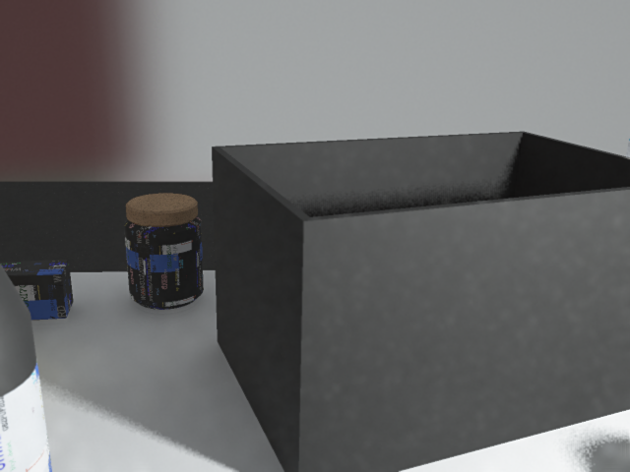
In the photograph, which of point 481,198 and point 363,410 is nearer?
point 363,410

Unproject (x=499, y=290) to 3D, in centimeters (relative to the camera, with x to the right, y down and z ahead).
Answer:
(11.0, 3.3, 37.3)

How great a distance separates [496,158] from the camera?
1.914 ft

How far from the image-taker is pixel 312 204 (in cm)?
52.6

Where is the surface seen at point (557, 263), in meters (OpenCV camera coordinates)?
(0.149, 0.017, 0.384)

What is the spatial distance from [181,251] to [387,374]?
0.281 metres

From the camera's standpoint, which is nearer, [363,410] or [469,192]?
[363,410]

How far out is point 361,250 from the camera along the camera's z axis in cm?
32.7

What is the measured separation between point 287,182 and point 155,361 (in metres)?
0.181

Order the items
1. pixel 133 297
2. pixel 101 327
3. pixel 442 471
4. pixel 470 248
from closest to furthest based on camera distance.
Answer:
pixel 470 248
pixel 442 471
pixel 101 327
pixel 133 297

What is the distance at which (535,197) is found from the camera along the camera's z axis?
1.195ft

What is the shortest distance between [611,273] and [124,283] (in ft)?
1.517

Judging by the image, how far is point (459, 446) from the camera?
40.2 centimetres

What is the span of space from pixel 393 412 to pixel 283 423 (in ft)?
0.219

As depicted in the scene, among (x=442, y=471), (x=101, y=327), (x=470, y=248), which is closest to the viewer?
(x=470, y=248)

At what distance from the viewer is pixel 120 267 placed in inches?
124.73

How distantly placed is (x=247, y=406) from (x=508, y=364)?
184 millimetres

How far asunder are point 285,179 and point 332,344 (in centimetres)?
20.4

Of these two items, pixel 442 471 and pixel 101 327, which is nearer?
pixel 442 471

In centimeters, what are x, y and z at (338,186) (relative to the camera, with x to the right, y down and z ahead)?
(2.0, -4.2, 53.0)

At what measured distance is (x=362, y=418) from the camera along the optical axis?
1.193 feet

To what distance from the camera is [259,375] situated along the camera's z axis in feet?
1.373

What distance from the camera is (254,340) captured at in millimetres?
421
